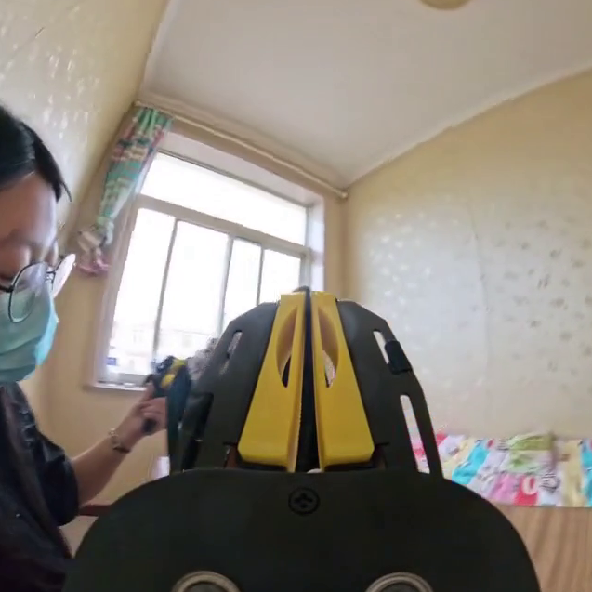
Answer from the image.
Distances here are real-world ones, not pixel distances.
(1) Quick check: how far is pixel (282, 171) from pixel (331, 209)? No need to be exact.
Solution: Around 69 cm, point to point.
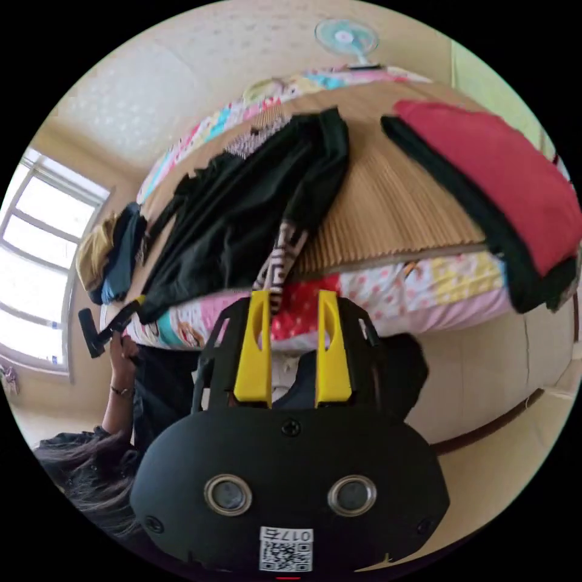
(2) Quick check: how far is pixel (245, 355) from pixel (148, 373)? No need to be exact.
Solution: Around 63 cm, point to point.
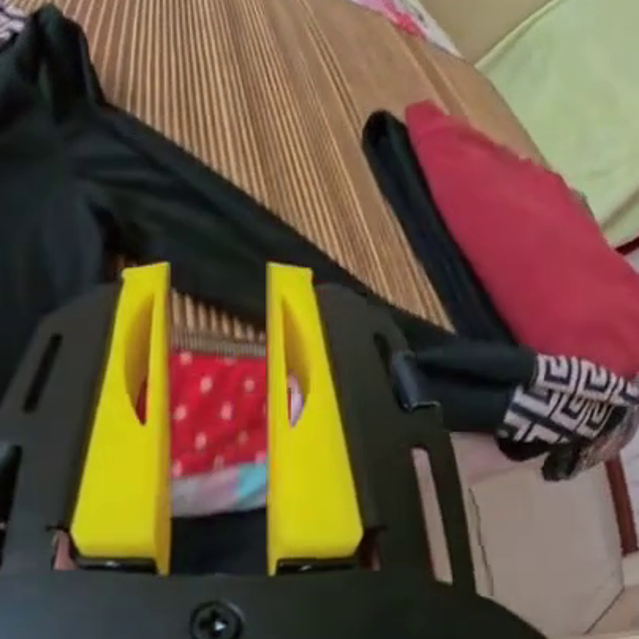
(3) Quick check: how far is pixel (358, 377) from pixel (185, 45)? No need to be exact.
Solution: Around 48 cm, point to point.
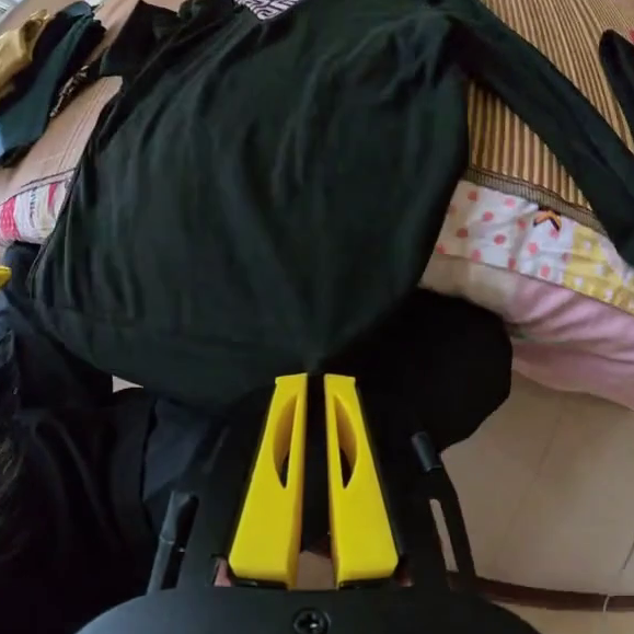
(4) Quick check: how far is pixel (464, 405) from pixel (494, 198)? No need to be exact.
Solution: Around 18 cm, point to point.
